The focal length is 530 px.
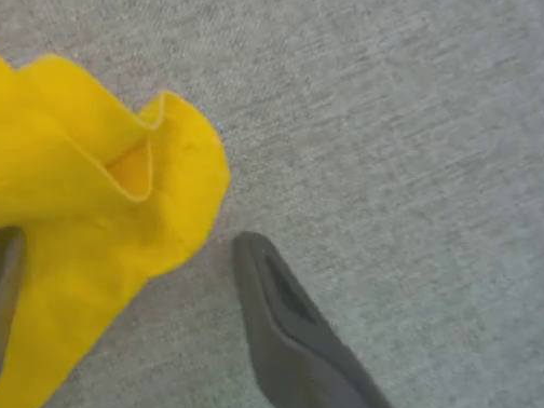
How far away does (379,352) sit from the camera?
0.117 metres

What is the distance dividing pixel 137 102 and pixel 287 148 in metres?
0.032

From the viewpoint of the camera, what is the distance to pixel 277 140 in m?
0.115

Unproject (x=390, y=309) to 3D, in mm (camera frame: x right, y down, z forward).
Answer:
(22, 21, 118)

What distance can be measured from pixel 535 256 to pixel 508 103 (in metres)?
0.032

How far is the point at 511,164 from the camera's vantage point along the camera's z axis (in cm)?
12.8

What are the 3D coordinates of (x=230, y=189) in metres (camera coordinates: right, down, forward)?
(-0.008, -0.003, 0.111)

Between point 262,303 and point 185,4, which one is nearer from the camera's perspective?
point 262,303

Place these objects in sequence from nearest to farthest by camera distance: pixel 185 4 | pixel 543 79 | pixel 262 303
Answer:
pixel 262 303 < pixel 185 4 < pixel 543 79

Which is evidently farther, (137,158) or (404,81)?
(404,81)

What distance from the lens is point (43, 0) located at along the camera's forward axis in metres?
0.103

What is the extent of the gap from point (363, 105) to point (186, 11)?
4.2 centimetres

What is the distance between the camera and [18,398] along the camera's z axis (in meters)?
0.096

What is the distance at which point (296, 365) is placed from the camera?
8.1 centimetres

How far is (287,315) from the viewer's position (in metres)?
0.087

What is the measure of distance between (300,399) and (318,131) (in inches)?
2.25

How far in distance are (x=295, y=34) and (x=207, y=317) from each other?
61 mm

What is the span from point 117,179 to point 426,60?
0.232ft

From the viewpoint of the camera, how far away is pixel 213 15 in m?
0.113

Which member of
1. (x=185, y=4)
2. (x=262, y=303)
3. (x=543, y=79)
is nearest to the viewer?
(x=262, y=303)

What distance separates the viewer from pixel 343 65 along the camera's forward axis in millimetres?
120

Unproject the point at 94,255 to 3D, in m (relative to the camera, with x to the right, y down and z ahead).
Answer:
(-0.034, 0.010, 0.100)
